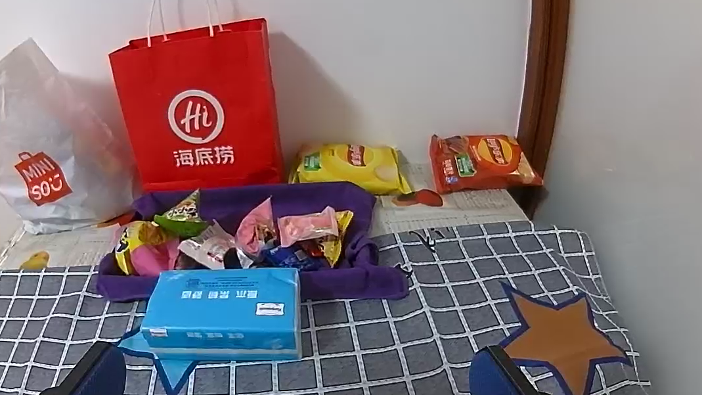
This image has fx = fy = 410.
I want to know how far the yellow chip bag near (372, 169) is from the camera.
0.633 metres.

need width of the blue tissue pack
0.093 metres.

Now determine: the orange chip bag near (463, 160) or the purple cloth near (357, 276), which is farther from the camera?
The orange chip bag.

